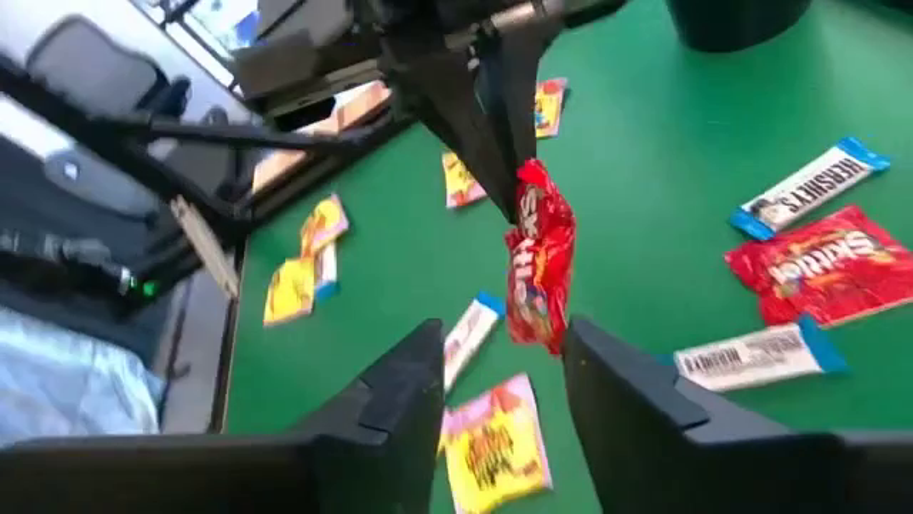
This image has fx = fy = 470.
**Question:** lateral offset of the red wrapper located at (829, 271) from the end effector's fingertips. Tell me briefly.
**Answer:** Looks like 21.0 centimeters right.

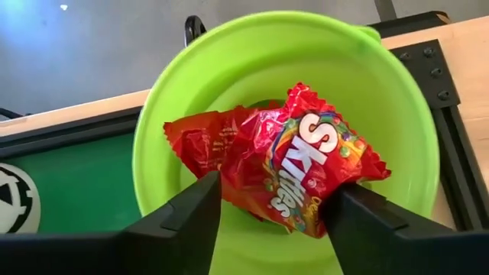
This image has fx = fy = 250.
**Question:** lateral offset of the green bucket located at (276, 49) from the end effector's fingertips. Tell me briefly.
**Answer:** Looks like 0.6 centimeters right.

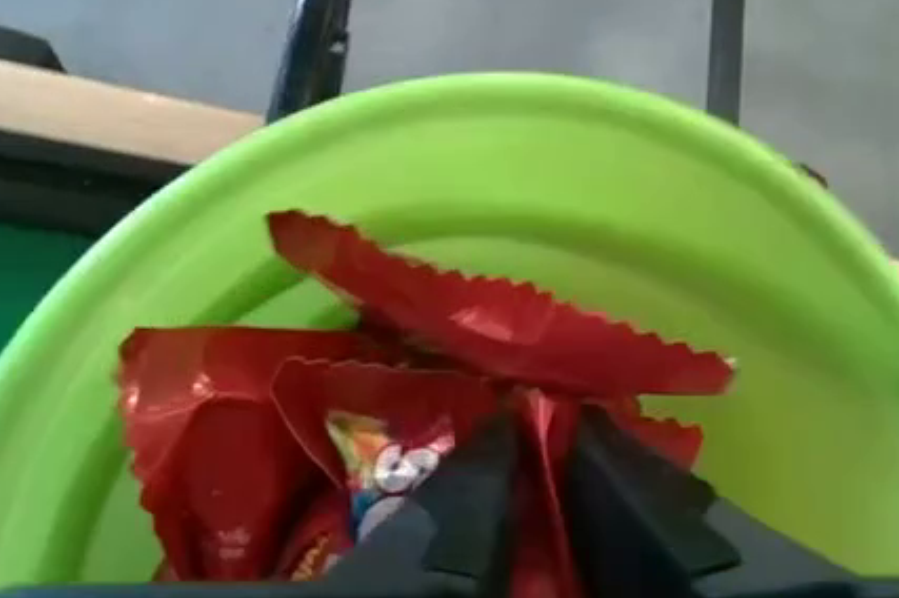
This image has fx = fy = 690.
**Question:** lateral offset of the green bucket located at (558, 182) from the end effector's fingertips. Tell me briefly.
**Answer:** Looks like 0.2 centimeters right.

